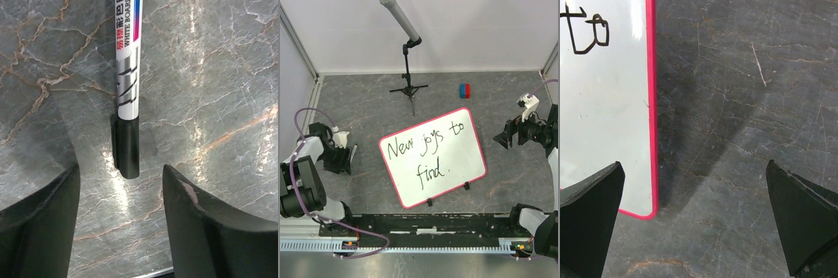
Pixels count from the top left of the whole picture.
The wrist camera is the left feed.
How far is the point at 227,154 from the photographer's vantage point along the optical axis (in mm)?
168

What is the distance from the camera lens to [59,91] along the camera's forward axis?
116 millimetres

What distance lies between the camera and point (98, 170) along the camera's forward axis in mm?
153

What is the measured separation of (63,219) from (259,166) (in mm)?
141

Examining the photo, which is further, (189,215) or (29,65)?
(29,65)

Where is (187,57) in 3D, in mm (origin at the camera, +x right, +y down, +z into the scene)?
(23, -38, 120)

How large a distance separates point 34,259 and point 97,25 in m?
0.090

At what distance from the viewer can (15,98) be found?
0.113m

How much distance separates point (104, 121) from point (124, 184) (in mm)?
51

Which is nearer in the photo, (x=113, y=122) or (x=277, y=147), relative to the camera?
(x=113, y=122)

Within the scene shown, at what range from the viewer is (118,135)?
0.431 ft

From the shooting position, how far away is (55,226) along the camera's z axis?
97 millimetres

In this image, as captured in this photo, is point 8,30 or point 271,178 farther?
point 271,178

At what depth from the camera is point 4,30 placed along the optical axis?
96 millimetres

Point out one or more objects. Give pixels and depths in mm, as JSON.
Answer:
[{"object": "marker", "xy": [128, 87], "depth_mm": 113}]

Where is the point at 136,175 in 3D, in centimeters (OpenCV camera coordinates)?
(-0.2, 2.2, 15.0)

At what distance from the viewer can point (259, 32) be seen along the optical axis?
0.120m

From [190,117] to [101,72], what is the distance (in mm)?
57
